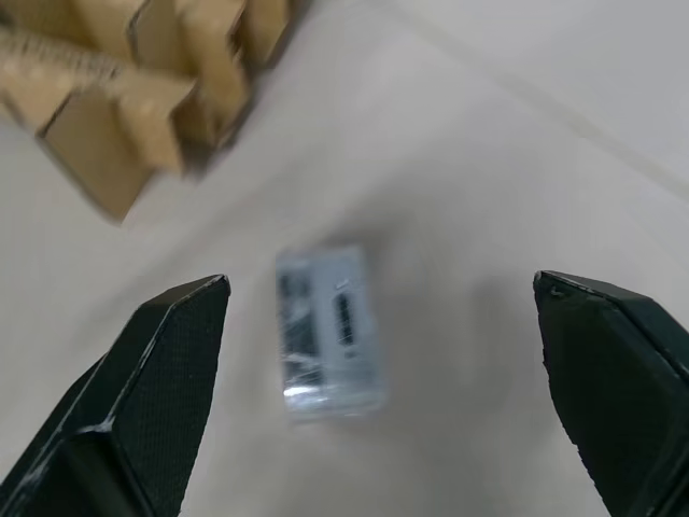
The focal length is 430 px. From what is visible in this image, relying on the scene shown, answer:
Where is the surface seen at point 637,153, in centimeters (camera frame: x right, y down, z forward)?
(12.0, -4.2, 16.9)

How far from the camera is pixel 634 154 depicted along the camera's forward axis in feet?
0.555

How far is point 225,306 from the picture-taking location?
4.07 inches

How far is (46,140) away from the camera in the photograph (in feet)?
0.388

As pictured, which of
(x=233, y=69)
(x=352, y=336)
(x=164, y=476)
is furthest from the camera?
(x=233, y=69)

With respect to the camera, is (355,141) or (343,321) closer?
(343,321)

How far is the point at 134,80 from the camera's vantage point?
137mm

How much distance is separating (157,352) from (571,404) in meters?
0.075

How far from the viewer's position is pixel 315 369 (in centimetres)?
10.6

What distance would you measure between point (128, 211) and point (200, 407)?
102 millimetres

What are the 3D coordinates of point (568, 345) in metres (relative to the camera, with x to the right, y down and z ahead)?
(0.044, 0.017, 0.082)

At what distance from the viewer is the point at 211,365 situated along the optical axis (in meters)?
0.089

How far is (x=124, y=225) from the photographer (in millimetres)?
153

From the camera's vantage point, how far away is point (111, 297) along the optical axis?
0.142 metres

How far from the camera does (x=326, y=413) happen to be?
10.5cm

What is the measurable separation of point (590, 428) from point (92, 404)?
0.080 metres

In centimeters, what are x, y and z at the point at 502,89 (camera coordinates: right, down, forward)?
(6.9, -7.2, 18.0)

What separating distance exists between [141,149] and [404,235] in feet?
0.314

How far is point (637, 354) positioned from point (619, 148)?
140mm

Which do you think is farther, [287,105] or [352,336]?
[287,105]

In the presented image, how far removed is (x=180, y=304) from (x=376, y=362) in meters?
0.052

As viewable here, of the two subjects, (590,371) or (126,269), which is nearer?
(590,371)

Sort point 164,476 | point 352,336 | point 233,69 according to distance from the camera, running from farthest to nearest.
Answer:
1. point 233,69
2. point 352,336
3. point 164,476
